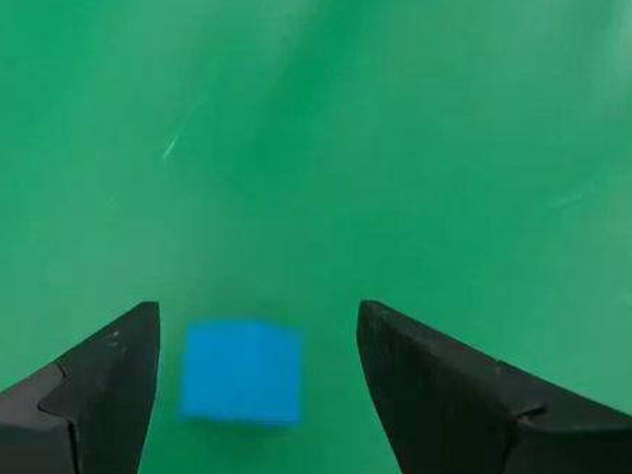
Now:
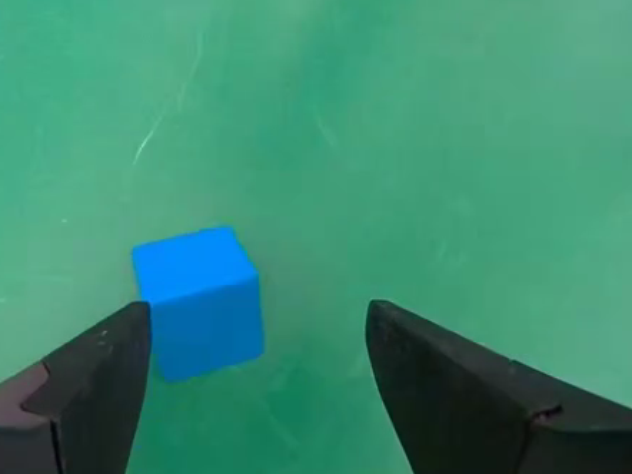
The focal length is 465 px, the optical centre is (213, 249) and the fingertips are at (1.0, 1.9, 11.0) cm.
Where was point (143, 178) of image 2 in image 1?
[167, 175]
